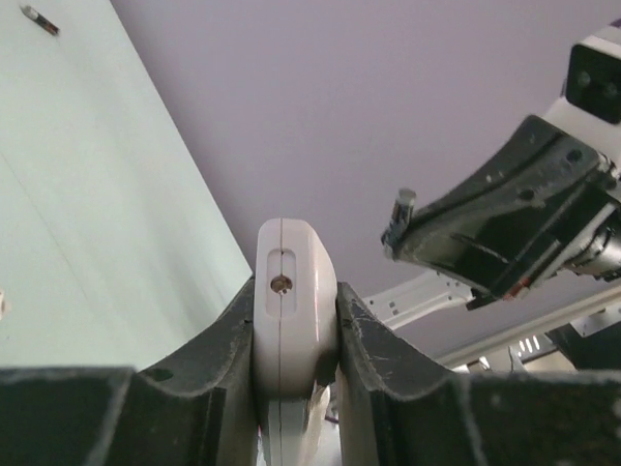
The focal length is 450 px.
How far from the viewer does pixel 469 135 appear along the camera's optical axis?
2.501 feet

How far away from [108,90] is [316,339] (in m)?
0.581

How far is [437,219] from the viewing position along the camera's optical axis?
24.9 centimetres

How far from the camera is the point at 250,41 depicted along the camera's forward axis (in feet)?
2.501

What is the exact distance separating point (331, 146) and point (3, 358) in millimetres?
605

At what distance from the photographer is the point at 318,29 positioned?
0.751 meters

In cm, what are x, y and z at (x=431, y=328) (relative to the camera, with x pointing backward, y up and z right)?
(-85.3, -18.4, 23.1)

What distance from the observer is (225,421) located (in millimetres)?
67

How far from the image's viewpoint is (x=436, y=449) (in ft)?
0.148

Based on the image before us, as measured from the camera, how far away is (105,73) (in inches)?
23.21

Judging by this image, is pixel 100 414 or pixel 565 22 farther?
pixel 565 22

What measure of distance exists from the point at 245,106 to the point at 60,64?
33.4 cm

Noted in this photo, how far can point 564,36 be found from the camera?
721 millimetres

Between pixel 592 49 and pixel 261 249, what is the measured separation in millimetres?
239

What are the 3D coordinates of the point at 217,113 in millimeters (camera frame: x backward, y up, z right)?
(-786, 211, -164)

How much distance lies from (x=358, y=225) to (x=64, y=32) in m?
0.522

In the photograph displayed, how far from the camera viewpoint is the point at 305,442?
13.0cm

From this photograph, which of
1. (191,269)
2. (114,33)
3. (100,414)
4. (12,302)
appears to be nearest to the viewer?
(100,414)

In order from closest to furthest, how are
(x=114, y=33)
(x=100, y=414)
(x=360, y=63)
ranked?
(x=100, y=414)
(x=114, y=33)
(x=360, y=63)

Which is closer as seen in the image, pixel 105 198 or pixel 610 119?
pixel 610 119

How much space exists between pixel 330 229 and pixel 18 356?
580mm

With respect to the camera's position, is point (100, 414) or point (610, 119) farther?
point (610, 119)

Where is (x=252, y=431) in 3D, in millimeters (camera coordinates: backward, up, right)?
(-101, -46, -13)
